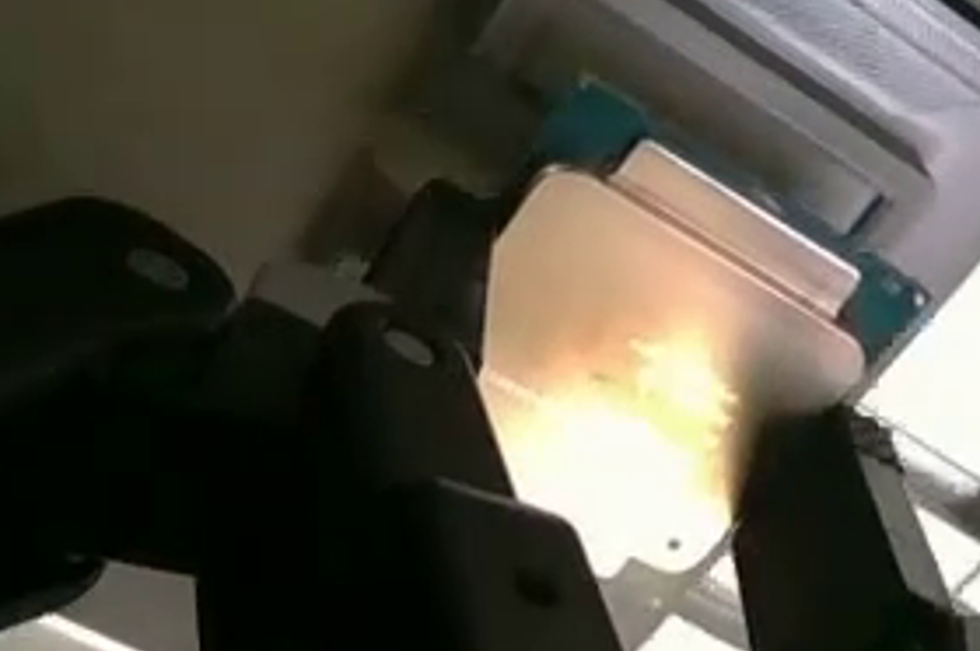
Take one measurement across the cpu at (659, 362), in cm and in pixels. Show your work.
True span ≈ 3.4 cm
Opposite edges: (502, 229), (744, 435)
Span in pixels = √((744 - 502)² + (435 - 229)²) = 318 px
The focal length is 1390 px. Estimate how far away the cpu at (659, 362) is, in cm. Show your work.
Distance = focal length × true span / span in pixels = 1390 × 3.4 / 318 = 14.9 cm
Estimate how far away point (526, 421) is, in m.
0.14
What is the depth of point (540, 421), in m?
0.14
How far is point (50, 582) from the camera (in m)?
0.10
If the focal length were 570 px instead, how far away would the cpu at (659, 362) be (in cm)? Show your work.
Distance = focal length × true span / span in pixels = 570 × 3.4 / 318 = 6.1 cm
